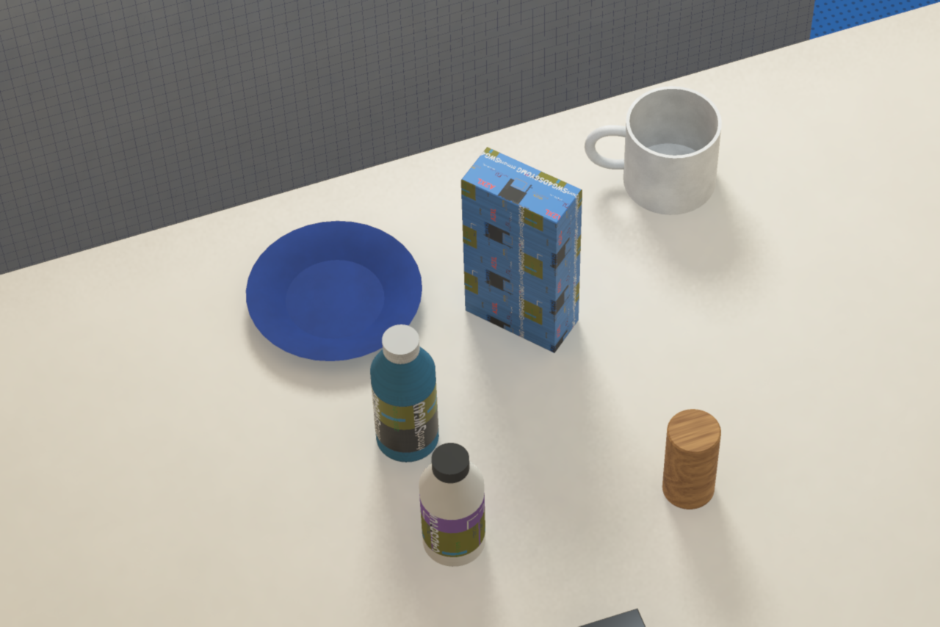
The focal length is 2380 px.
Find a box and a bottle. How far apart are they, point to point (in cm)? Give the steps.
Box: at (521, 248), depth ≈ 199.3 cm
Bottle: at (405, 396), depth ≈ 194.2 cm
Offset across the image ≈ 15.6 cm
Depth offset = 199.3 - 194.2 = 5.1 cm
Distance = sqrt(offset across the image^2 + depth offset^2) = sqrt(15.6^2 + 5.1^2) = 16.4 cm
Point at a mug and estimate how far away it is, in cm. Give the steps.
Position in the image: (666, 150)
Edge pixels: (626, 190), (710, 100)
Size in the image = sqrt((710 - 626)^2 + (190 - 100)^2) = 123 px
Real size ≈ 11.2 cm
Depth = focal length * real size / size in the image = 2380 * 11.2 / 123 = 216.7 cm
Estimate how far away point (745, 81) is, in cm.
227.2
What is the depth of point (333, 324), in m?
2.103
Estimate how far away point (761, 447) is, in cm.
202.2
